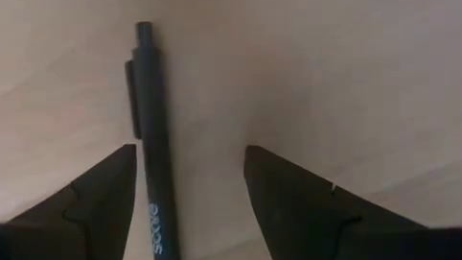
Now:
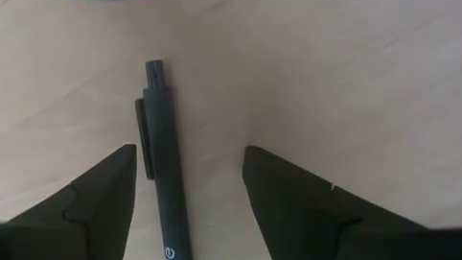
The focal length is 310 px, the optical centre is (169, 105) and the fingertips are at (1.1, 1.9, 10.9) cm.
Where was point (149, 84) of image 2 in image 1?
[138, 45]
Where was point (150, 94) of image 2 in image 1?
[139, 55]
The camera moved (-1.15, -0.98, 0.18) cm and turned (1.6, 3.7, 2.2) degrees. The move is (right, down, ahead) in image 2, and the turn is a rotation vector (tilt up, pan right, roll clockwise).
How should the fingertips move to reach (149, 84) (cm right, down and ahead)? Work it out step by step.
Same point in image 1: (138, 45)
Lens distortion: small
Corrected for the turn = (138, 45) rotated by (-1.6, -3.7, -2.2) degrees = (116, 55)
Parallax in x = 116 - 149 = -33 px
Pixels from centre = 116 - 169 = -53 px
Depth = (focal length * move right - pixels from centre * move ahead) / parallax = (310 * (-1.15) - (-53) * 0.18) / (-33) = (-356.5 - (-9.54)) / (-33) = -346.96 / (-33) = 10.5 cm
Right of the camera = (x - centre x) * depth / focal length = (149 - 169) * 10.5 / 310 = -0.7 cm
Down from the camera = (y - centre y) * depth / focal length = (84 - 105) * 10.5 / 310 = -0.7 cm
From the fingertips = (right, down, depth) - fingertips = (-0.7, -0.7, 10.5) - (1.1, 1.9, 10.9) = (-1.8, -2.6, -0.4) cm
Between the fingers? no
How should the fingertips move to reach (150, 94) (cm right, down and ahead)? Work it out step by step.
Same point in image 1: (139, 55)
Lens distortion: small
Corrected for the turn = (139, 55) rotated by (-1.6, -3.7, -2.2) degrees = (117, 65)
Parallax in x = 117 - 150 = -33 px
Pixels from centre = 117 - 169 = -52 px
Depth = (focal length * move right - pixels from centre * move ahead) / parallax = (310 * (-1.15) - (-52) * 0.18) / (-33) = (-356.5 - (-9.36)) / (-33) = -347.14 / (-33) = 10.5 cm
Right of the camera = (x - centre x) * depth / focal length = (150 - 169) * 10.5 / 310 = -0.6 cm
Down from the camera = (y - centre y) * depth / focal length = (94 - 105) * 10.5 / 310 = -0.4 cm
From the fingertips = (right, down, depth) - fingertips = (-0.6, -0.4, 10.5) - (1.1, 1.9, 10.9) = (-1.7, -2.3, -0.4) cm
Between the fingers? no
